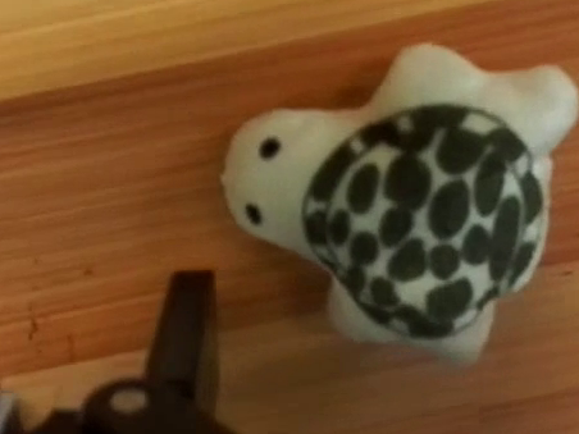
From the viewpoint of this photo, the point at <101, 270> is 8.4 inches away.
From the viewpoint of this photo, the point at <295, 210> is 7.1 inches away.
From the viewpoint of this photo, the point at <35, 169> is 8.0 inches away.
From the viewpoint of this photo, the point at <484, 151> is 6.6 inches away.
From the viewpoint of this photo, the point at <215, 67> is 7.7 inches away.
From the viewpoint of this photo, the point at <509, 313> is 8.6 inches away.
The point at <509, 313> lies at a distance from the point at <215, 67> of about 3.5 inches.
